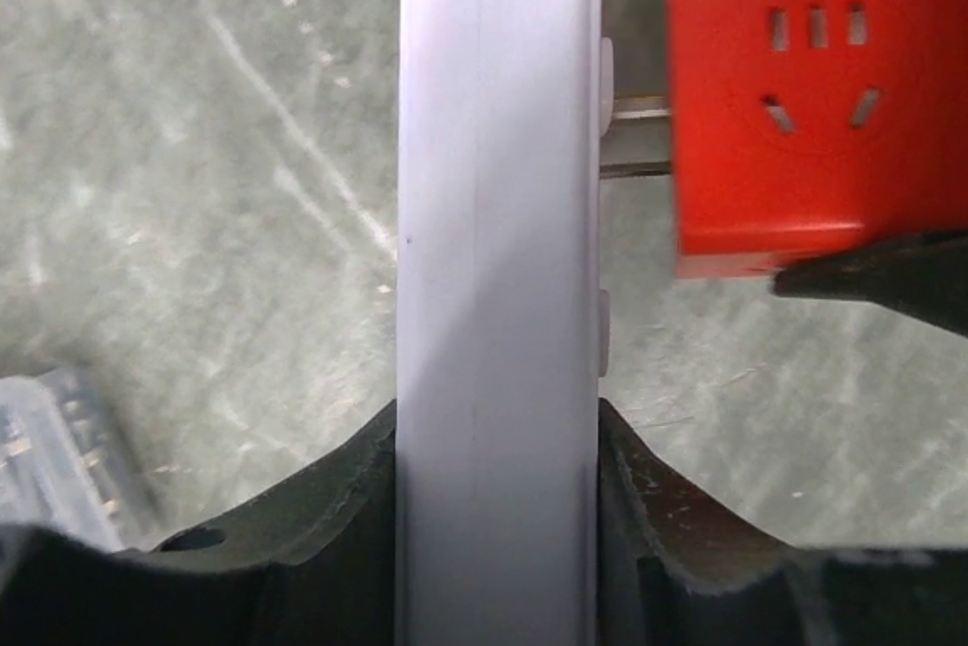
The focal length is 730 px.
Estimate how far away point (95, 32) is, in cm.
22.5
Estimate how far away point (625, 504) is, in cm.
9.1
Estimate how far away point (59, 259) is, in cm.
23.8
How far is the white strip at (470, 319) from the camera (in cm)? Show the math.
True size ≈ 2.9 cm
Endpoints: (397, 319), (597, 320)
Size in the image = √((597 - 397)² + (320 - 319)²) = 200 px
Depth = focal length · true size / size in the image = 730 · 2.9 / 200 = 10.6 cm
